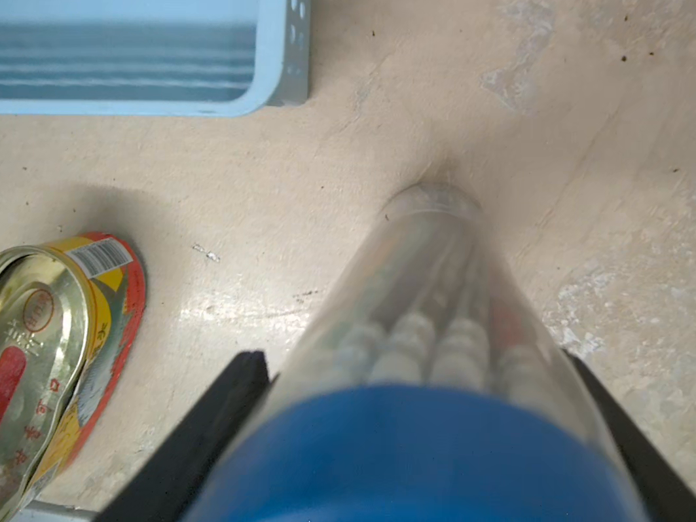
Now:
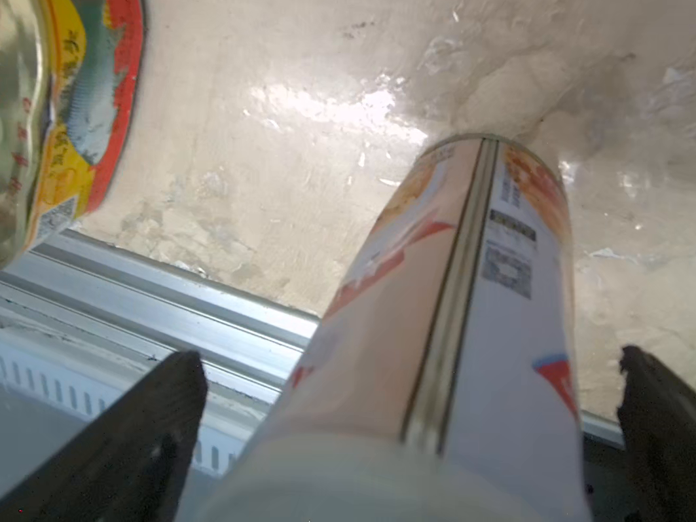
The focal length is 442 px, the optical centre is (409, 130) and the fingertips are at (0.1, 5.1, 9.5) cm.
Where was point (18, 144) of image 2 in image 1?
[35, 418]
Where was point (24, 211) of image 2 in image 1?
[25, 482]
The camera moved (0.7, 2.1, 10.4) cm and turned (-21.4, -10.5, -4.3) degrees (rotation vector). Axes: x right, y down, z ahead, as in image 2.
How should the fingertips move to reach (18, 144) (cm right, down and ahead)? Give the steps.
Match in image 1: (35, 418)
Lens distortion: small
With the camera's turn undone = (35, 418) rotated by (21.4, 10.5, 4.3) degrees = (182, 184)
Shift in x = 182 - 18 = 164 px
Pixels from centre = 182 - 409 = -227 px
Depth = (focal length × move right - pixels from centre × move ahead) / shift = (442 × 0.7 - (-227) × 10.4) / 164 = (309.4 - (-2360.8)) / 164 = 2670.2 / 164 = 16.3 cm
Right of the camera = (x - centre x) × depth / focal length = (18 - 409) × 16.3 / 442 = -14.4 cm
Down from the camera = (y - centre y) × depth / focal length = (144 - 130) × 16.3 / 442 = 0.5 cm
Offset = (right, down, depth) - fingertips = (-14.4, 0.5, 16.3) - (0.1, 5.1, 9.5) = (-14.5, -4.6, 6.8) cm
Between the fingers? no
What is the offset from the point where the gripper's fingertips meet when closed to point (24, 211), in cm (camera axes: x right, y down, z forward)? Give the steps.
Match in image 1: (25, 482)
Lens distortion: small
With the camera's turn undone = (25, 482) rotated by (21.4, 10.5, 4.3) degrees = (183, 225)
Shift in x = 183 - 24 = 159 px
Pixels from centre = 183 - 409 = -226 px
Depth = (focal length × move right - pixels from centre × move ahead) / shift = (442 × 0.7 - (-226) × 10.4) / 159 = (309.4 - (-2350.4)) / 159 = 2659.8 / 159 = 16.7 cm
Right of the camera ≈ -14.6 cm
Down from the camera ≈ 2.9 cm
Offset = (right, down, depth) - fingertips = (-14.6, 2.9, 16.7) - (0.1, 5.1, 9.5) = (-14.7, -2.2, 7.2) cm
Between the fingers? no
